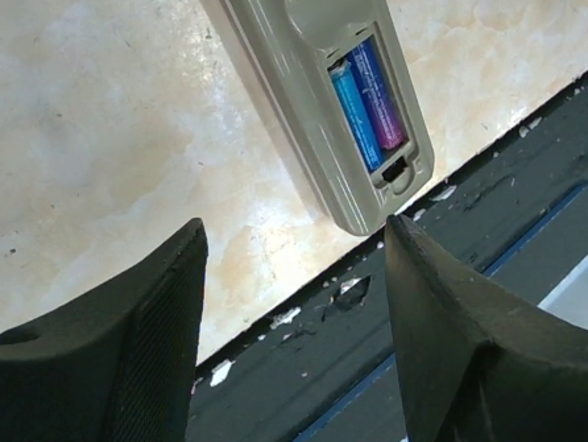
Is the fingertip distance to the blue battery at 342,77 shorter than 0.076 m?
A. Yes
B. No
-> A
